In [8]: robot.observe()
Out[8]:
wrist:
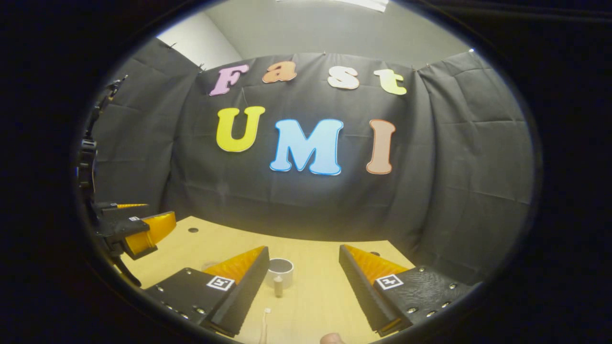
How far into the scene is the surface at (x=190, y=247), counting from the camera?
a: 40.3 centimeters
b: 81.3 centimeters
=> a
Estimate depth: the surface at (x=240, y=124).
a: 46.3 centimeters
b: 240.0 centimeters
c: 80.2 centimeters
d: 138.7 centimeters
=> c
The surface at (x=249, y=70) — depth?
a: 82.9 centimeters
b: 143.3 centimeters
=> a
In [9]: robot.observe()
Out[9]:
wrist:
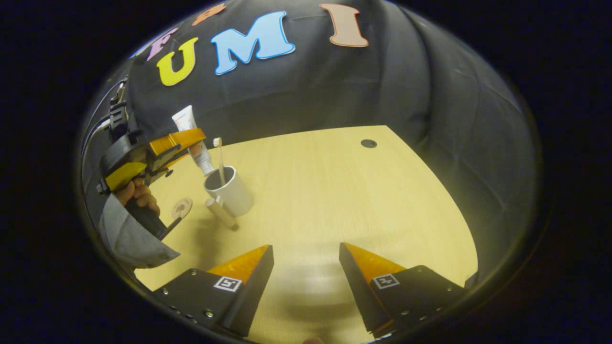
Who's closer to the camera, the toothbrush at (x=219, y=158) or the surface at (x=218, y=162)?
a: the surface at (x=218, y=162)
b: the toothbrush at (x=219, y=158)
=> b
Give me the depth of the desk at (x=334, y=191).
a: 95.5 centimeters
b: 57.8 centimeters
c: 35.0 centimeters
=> c
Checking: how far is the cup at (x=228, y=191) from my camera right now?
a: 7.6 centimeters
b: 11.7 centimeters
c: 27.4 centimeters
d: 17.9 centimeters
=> c
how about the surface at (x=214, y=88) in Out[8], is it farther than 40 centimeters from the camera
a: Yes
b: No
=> a
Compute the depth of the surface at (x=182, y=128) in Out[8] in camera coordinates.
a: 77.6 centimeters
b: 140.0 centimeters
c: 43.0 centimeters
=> a
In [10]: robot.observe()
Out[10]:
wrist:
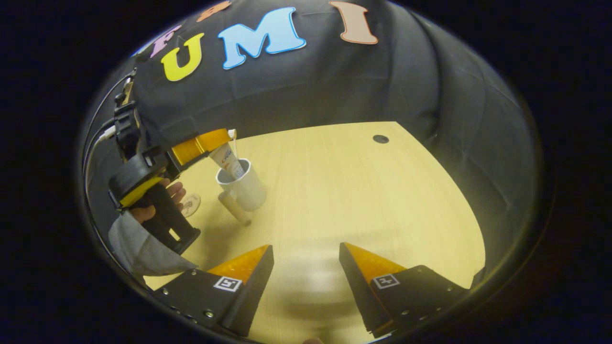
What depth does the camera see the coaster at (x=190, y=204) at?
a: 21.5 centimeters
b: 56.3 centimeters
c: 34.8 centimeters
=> c
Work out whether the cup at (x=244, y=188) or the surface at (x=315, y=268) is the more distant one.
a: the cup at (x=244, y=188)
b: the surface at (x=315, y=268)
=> a
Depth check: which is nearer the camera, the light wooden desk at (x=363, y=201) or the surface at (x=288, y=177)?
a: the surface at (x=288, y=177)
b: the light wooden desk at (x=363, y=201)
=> b
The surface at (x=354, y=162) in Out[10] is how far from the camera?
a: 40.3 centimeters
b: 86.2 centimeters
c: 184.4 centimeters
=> a
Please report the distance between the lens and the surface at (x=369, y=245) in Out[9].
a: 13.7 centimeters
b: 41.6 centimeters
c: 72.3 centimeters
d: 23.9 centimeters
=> d
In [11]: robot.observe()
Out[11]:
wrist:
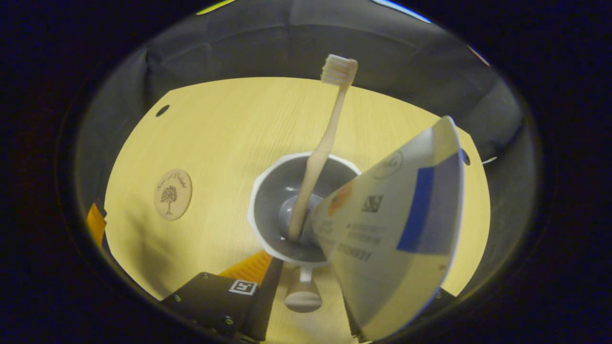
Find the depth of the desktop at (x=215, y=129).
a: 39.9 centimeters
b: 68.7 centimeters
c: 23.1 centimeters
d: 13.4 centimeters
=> c
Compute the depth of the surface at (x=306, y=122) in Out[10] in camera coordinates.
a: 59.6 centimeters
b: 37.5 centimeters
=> a
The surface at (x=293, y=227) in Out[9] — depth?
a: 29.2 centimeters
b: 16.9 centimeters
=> a
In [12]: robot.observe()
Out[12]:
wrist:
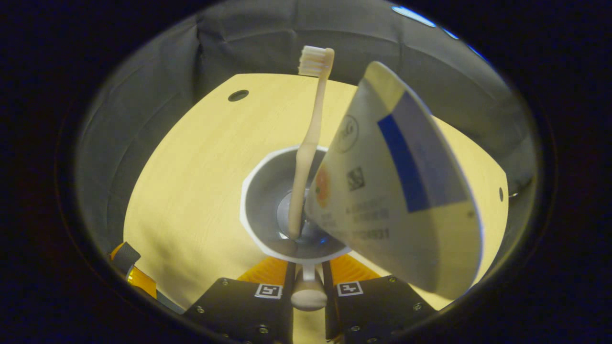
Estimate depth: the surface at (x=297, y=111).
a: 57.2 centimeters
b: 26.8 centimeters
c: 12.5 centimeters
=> b
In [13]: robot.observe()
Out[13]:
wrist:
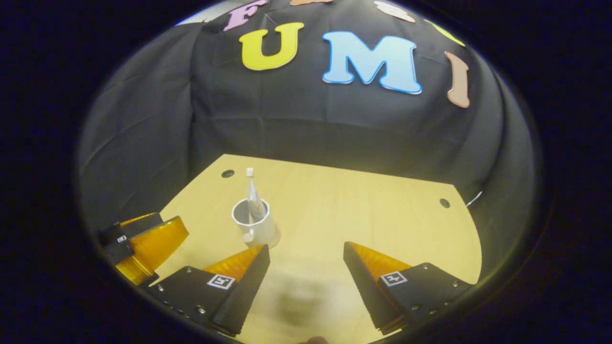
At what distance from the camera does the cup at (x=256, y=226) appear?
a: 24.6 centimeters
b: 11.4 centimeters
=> a
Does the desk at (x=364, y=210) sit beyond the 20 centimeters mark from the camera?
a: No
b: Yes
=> b
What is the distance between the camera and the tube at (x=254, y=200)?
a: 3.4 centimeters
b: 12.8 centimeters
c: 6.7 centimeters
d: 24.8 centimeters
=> d
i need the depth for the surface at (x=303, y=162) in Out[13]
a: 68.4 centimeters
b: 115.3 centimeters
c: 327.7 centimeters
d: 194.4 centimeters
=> a
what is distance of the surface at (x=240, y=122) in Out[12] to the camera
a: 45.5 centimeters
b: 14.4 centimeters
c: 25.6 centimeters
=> c
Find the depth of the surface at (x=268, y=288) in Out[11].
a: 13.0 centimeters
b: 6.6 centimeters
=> b
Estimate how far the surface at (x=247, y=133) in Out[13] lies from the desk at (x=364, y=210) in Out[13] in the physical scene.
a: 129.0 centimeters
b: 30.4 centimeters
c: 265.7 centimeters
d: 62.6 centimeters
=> d
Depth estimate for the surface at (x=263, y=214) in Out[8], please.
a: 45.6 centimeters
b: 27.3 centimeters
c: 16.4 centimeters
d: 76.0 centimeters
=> d
